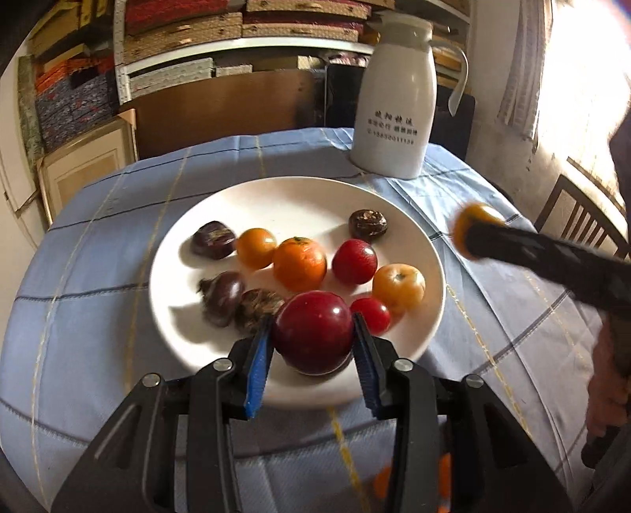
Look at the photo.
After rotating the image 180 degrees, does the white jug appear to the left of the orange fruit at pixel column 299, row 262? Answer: Yes.
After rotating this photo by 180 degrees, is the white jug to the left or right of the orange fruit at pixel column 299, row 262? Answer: Left.
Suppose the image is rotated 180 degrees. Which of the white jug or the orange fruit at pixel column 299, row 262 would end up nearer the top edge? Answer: The orange fruit.
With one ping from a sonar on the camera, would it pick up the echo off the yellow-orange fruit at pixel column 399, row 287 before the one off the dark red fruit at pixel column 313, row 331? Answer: No.
